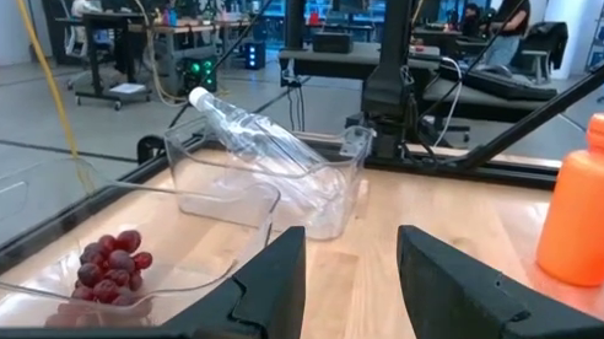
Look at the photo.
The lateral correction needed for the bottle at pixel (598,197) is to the right.
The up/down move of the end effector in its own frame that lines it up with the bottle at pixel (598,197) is 10.2 cm down.
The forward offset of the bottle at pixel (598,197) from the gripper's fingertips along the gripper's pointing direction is 26.0 cm.
